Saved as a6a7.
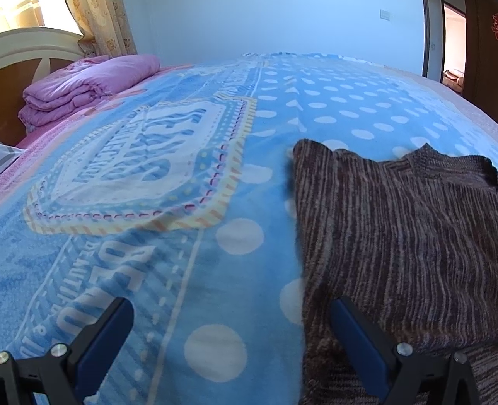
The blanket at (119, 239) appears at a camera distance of 14.8 cm.
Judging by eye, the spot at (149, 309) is 10.9 cm from the camera.
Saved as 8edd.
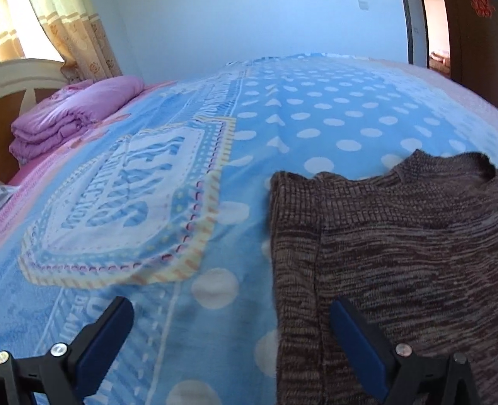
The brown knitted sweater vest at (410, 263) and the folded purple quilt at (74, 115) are 88.4 cm apart.
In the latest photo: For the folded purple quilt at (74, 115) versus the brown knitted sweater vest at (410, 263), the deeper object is the folded purple quilt.
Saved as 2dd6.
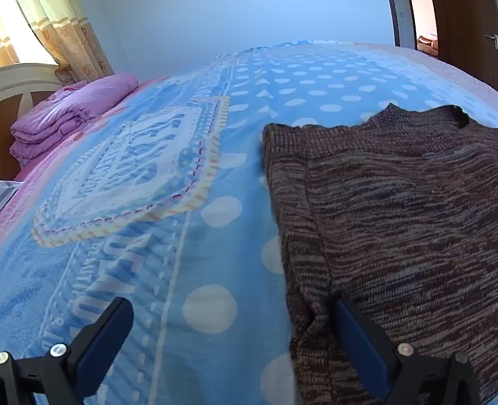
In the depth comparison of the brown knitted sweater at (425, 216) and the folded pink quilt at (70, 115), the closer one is the brown knitted sweater.
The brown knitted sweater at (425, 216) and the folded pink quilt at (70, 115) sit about 92.9 cm from each other.
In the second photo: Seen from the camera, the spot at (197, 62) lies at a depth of 176.6 cm.
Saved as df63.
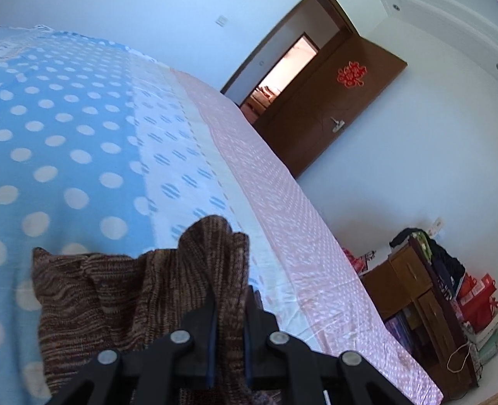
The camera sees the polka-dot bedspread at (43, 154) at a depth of 21.0 cm.
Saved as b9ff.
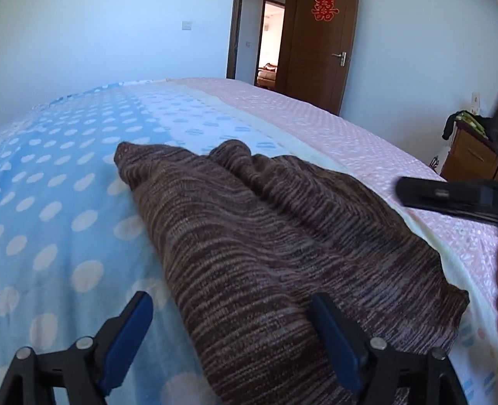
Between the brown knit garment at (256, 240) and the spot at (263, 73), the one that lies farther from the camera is the spot at (263, 73).
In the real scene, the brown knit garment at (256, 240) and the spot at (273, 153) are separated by 22.6 cm, point to point.
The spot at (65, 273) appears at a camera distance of 13.5 cm.
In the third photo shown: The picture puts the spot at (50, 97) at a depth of 73.8 cm.
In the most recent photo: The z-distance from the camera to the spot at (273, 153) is 34.6 cm.
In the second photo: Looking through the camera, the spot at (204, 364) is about 10.1 cm away.
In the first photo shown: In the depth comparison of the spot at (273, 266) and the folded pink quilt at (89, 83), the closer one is the spot at (273, 266).
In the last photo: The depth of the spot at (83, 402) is 3.2 cm.
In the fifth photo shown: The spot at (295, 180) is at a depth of 19.6 cm.
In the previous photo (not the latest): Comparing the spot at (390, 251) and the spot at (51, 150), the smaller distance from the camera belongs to the spot at (51, 150).
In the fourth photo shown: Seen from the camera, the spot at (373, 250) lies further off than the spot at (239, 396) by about 175.4 cm.
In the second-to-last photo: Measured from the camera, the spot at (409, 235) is 123.1 cm away.
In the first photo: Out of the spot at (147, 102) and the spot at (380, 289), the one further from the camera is the spot at (147, 102).
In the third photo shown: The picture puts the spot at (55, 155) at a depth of 46.0 cm.
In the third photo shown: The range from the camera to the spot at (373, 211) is 13.3 cm.
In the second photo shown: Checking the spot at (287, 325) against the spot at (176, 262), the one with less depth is the spot at (287, 325).
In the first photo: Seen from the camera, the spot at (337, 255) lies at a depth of 12.1 cm.
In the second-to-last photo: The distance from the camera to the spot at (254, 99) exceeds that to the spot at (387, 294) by 325.2 cm.
